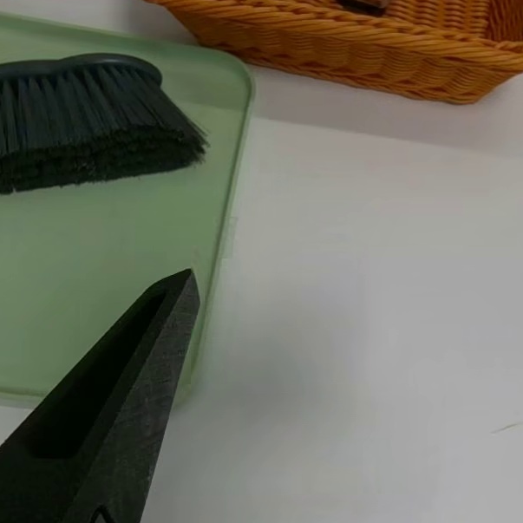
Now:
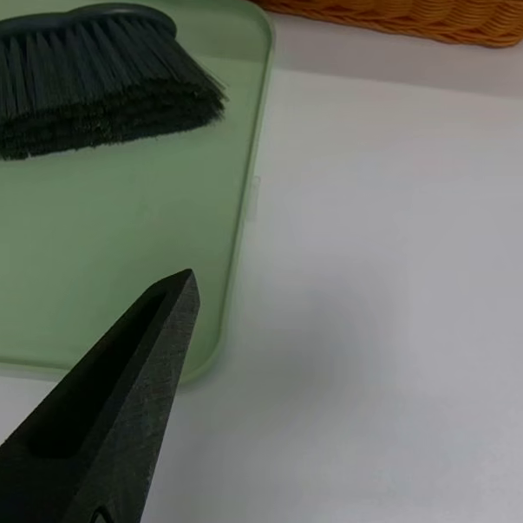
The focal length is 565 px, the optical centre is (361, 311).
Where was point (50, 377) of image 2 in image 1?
[24, 404]
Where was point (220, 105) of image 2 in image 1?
[202, 150]
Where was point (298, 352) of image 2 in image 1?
[271, 382]
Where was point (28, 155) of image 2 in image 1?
[13, 190]
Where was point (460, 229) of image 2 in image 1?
[424, 269]
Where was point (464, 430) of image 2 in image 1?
[426, 457]
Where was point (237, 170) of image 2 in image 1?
[215, 210]
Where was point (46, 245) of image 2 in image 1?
[28, 277]
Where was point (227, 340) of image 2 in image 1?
[203, 370]
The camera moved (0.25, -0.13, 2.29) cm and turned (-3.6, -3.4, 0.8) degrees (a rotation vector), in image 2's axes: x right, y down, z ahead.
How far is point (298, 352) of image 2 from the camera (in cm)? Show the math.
Match in image 1: (271, 382)
Lens distortion: small
With the camera's turn undone = (271, 382) rotated by (3.6, 3.4, -0.8) degrees = (306, 347)
Parallax in x = 306 − 298 = 8 px, too small to triangulate
Depth by eye ≈ 33.2 cm
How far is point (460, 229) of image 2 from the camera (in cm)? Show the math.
Match in image 1: (424, 269)
Lens distortion: small
With the camera's turn undone = (424, 269) rotated by (3.6, 3.4, -0.8) degrees = (458, 231)
Parallax in x = 458 − 460 = -2 px, too small to triangulate
Depth by eye ≈ 36.2 cm
